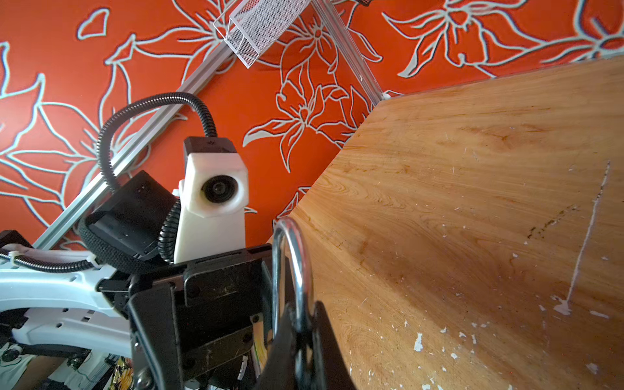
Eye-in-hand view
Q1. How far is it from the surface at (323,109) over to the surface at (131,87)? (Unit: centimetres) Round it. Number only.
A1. 52

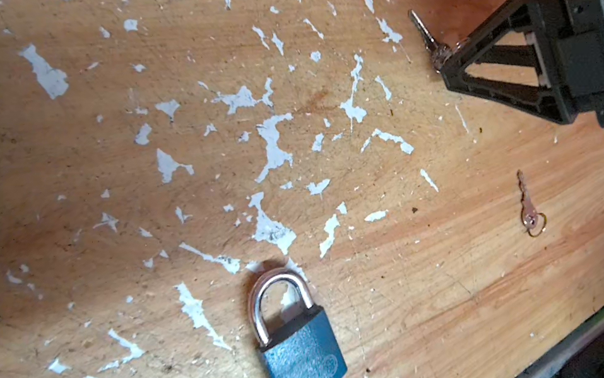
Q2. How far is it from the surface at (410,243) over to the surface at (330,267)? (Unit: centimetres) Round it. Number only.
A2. 6

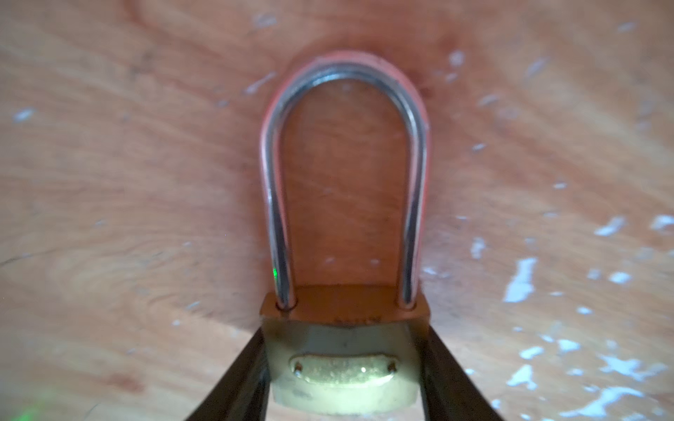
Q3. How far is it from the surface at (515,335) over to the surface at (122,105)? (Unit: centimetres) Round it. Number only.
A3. 16

